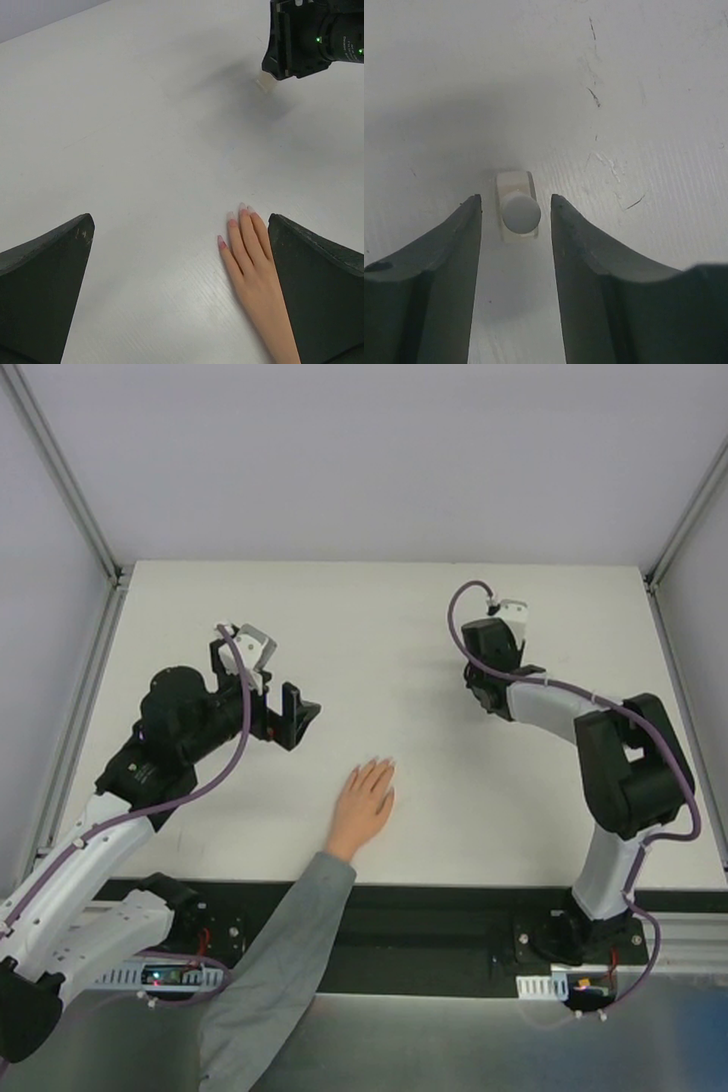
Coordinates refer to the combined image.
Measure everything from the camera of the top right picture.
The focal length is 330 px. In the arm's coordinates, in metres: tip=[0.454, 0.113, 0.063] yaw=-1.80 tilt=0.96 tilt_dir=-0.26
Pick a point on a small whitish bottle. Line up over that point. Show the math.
Small whitish bottle: at (518, 208)
Spot straight below the gripper: (515, 203)
Offset right in the picture ≈ 0.000 m
Offset up in the picture ≈ -0.002 m
Picture right, in the arm's axes = (cos(yaw), sin(yaw)) = (cos(-1.80), sin(-1.80)) = (-0.227, -0.974)
Picture up, in the arm's axes = (-sin(yaw), cos(yaw)) = (0.974, -0.227)
Move = offset right × picture right + offset up × picture up = 0.000 × (-0.227, -0.974) + (-0.002) × (0.974, -0.227) = (-0.002, 0.000) m
Target = tip + move = (0.454, 0.113) + (-0.002, 0.000) = (0.452, 0.113) m
Length of the move = √((-0.002)² + 0.000²) = 0.002 m
Lined up before moving (within 0.02 m)? 0.002 < 0.02, so yes
